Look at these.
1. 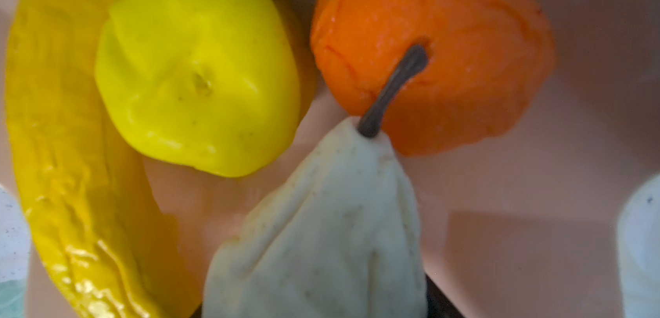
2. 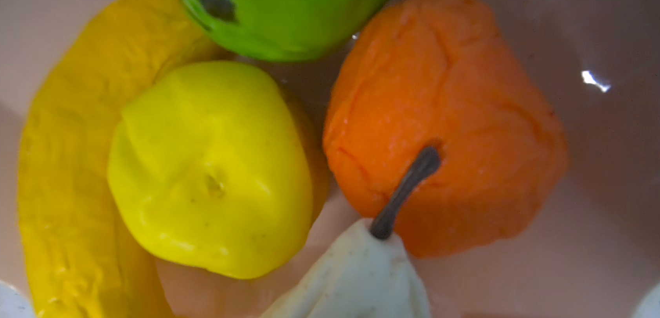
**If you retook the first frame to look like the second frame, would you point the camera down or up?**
Up

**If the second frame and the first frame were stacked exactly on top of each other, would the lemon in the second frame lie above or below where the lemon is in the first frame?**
Below

